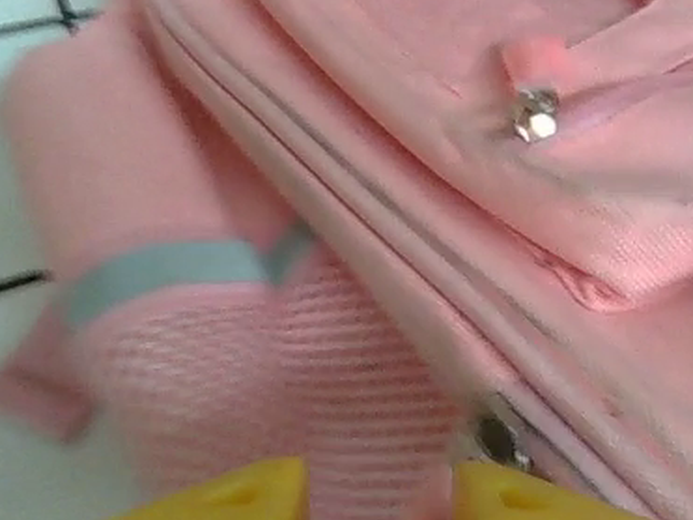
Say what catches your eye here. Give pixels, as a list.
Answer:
- backpack [408, 337]

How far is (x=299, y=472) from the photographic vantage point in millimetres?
89

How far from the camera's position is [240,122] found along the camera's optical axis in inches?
6.13

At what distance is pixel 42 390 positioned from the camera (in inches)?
7.05

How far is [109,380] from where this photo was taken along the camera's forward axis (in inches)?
5.52

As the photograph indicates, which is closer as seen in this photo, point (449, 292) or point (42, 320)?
point (449, 292)

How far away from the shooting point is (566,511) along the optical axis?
7.7 centimetres

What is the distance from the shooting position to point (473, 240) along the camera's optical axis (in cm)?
13.3

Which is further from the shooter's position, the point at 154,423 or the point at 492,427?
the point at 154,423

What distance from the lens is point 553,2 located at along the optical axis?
184 millimetres

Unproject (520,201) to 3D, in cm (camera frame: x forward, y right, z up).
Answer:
(13.2, 3.1, 1.1)

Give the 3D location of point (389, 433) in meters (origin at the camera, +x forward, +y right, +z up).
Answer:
(0.135, 0.008, -0.031)

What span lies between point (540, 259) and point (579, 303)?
0.035 feet

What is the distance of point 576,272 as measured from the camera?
13.2cm

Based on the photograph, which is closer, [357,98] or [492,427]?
[492,427]

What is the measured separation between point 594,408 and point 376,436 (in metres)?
0.041

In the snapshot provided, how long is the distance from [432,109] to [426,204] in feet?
0.065

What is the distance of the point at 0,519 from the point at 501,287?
0.394ft
